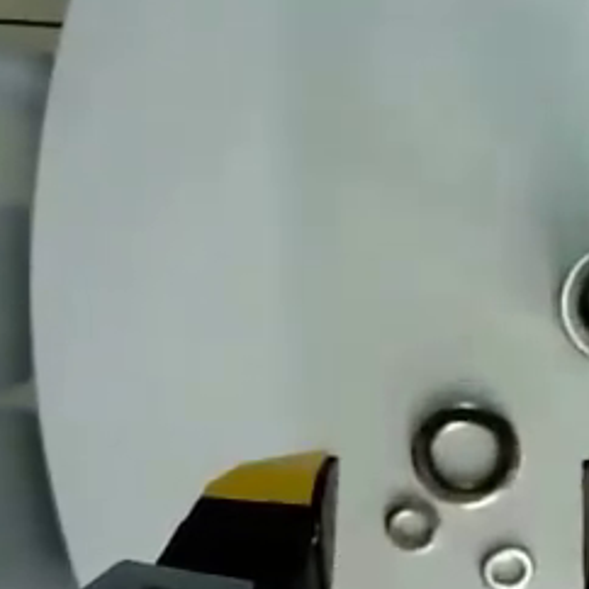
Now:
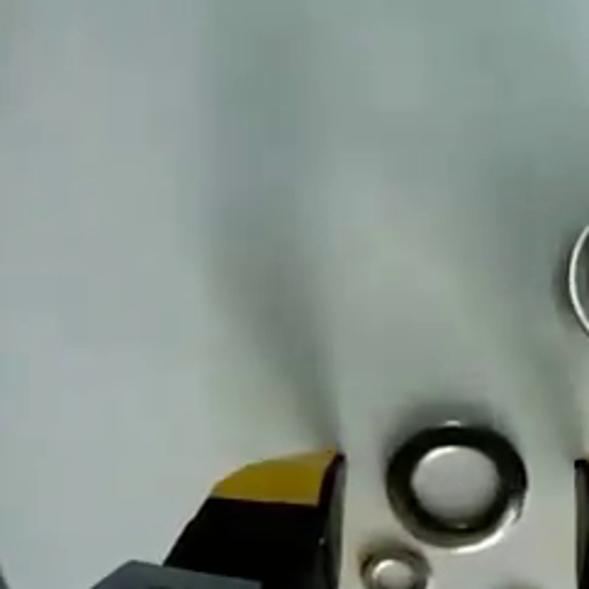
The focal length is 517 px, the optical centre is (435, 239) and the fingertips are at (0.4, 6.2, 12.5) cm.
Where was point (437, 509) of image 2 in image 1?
[449, 471]
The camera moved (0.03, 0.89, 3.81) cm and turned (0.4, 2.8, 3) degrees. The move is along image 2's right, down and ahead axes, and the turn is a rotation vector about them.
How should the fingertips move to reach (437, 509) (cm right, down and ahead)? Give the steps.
In image 1: (449, 471)
Lens distortion: too large to triangulate
Estimated depth ≈ 12.0 cm
Right of the camera ≈ 0.0 cm
Down from the camera ≈ 6.9 cm
From the fingertips = (right, down, depth) - fingertips = (0.0, 6.9, 12.0) - (0.4, 6.2, 12.5) = (-0.4, 0.7, -0.5) cm
Between the fingers? yes
